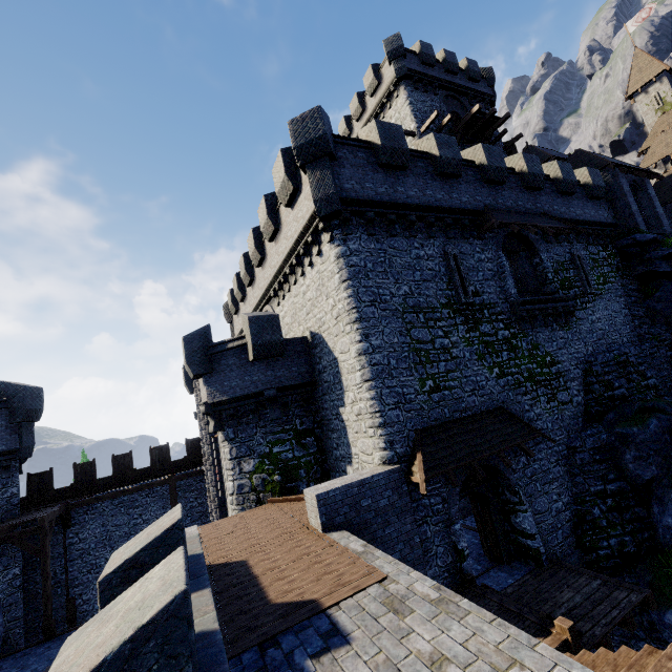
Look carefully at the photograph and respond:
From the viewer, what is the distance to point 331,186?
11820 millimetres

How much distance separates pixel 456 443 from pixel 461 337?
13.7 feet

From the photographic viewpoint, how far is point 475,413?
496 inches

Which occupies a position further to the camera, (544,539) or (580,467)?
(580,467)

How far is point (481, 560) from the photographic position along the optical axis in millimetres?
13008

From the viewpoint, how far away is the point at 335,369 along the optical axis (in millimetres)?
13172

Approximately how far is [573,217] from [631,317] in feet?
22.0

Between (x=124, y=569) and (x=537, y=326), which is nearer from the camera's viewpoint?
(x=124, y=569)

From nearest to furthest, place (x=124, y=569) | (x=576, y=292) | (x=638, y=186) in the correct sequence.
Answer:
(x=124, y=569) < (x=576, y=292) < (x=638, y=186)

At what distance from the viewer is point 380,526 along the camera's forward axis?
984 cm

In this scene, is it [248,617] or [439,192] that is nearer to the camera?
[248,617]

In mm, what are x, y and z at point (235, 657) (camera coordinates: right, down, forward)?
(-1503, 4823, 5035)

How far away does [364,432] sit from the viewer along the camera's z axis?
11.6 meters

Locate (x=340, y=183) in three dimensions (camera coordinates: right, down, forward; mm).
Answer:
(172, -5570, 12250)

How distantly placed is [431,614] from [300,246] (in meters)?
12.5

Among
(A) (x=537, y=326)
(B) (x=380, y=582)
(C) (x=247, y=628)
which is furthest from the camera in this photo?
(A) (x=537, y=326)

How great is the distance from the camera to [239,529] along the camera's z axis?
10.8 metres

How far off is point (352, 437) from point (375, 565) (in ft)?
18.7

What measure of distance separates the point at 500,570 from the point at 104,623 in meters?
13.2

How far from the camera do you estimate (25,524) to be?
689 inches

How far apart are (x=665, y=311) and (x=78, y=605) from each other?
36453mm

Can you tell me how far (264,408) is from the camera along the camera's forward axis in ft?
47.8

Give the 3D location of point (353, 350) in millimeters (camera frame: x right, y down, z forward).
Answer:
(607, 497, 11781)
